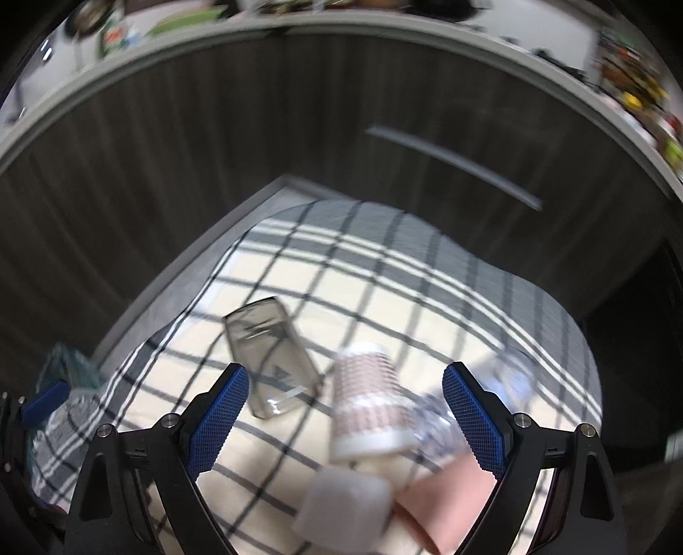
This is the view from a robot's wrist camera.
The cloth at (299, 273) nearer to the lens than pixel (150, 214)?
Yes.
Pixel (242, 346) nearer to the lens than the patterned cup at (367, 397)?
No.
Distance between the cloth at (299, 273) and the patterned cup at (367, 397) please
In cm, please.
18
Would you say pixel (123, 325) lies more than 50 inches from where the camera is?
No.
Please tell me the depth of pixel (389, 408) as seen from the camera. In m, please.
0.18
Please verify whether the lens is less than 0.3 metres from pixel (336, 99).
No.
